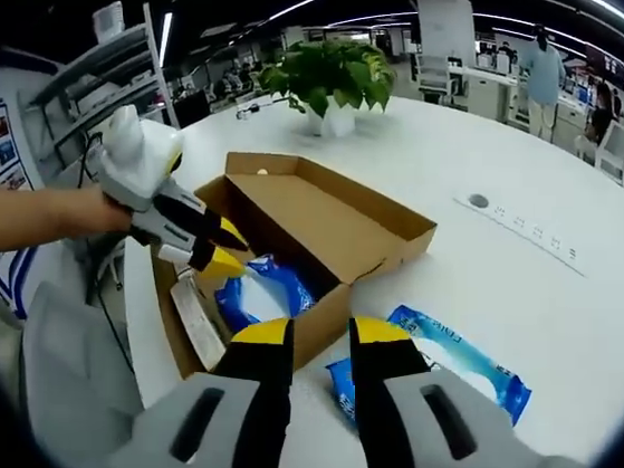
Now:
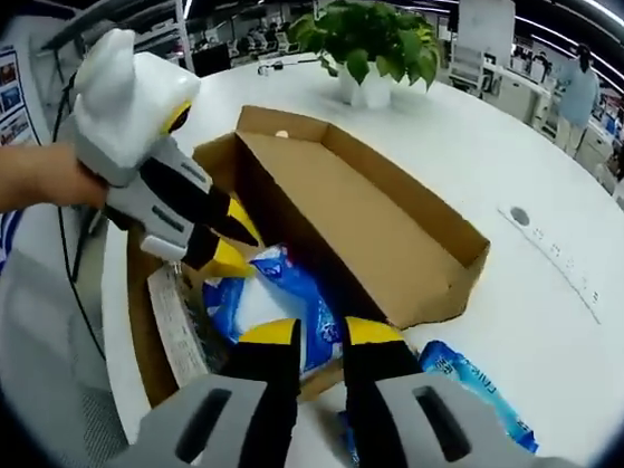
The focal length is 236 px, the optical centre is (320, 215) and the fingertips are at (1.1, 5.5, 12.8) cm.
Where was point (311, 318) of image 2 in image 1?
[294, 299]
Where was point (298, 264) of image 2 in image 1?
[283, 265]
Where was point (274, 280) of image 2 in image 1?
[264, 275]
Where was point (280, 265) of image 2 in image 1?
[268, 265]
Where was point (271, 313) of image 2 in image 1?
[265, 301]
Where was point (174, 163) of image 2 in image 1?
[175, 195]
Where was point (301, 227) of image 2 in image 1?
[281, 235]
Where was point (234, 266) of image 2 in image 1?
[230, 265]
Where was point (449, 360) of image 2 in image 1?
[410, 318]
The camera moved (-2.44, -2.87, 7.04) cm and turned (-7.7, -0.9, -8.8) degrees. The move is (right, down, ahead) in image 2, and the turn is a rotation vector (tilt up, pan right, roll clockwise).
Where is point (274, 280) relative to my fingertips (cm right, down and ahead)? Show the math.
In image 1: (264, 275)
Lens distortion: small
Without the rotation = (264, 275) rotated by (7.7, 0.9, 8.8) degrees = (263, 233)
Shift in y = 233 − 280 = -47 px
Pixels from centre = 233 − 215 = 18 px
Depth = (focal length × move down − pixels from centre × move ahead) ÷ shift = (236 × (-2.87) − 18 × 7.04) ÷ (-47) = (-677.32 − 126.72) ÷ (-47) = -804.04 ÷ (-47) = 17.1 cm
Right of the camera ≈ -3.5 cm
Down from the camera ≈ 4.9 cm
Offset = (right, down, depth) − fingertips = (-3.5, 4.9, 17.1) − (1.1, 5.5, 12.8) = (-4.6, -0.6, 4.3) cm
Between the fingers? no
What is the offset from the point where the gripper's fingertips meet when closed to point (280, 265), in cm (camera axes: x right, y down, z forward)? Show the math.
In image 1: (268, 265)
Lens distortion: small
Without the rotation = (268, 265) rotated by (7.7, 0.9, 8.8) degrees = (268, 225)
Shift in y = 225 − 265 = -40 px
Pixels from centre = 225 − 215 = 10 px
Depth = (focal length × move down − pixels from centre × move ahead) ÷ shift = (236 × (-2.87) − 10 × 7.04) ÷ (-40) = (-677.32 − 70.4) ÷ (-40) = -747.72 ÷ (-40) = 18.7 cm
Right of the camera = (x − centre x) × depth ÷ focal length = (280 − 320) × 18.7 ÷ 236 = -3.2 cm
Down from the camera = (y − centre y) × depth ÷ focal length = (265 − 215) × 18.7 ÷ 236 = 4.0 cm
Offset = (right, down, depth) − fingertips = (-3.2, 4.0, 18.7) − (1.1, 5.5, 12.8) = (-4.3, -1.5, 5.9) cm
Between the fingers? no
